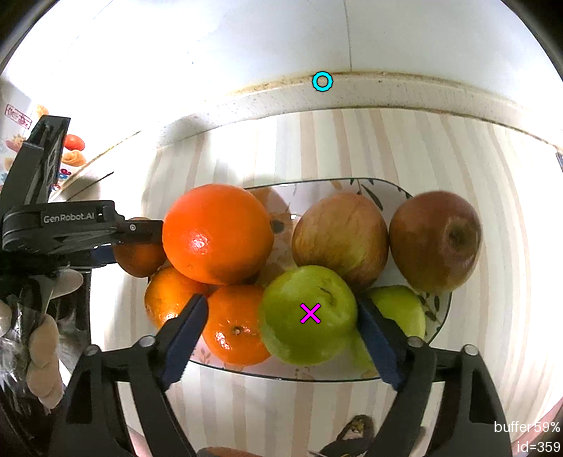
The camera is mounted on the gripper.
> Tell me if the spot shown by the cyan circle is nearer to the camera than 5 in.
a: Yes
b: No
b
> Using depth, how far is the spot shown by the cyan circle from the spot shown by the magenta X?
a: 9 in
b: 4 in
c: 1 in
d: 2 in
a
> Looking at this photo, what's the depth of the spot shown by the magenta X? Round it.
4 in
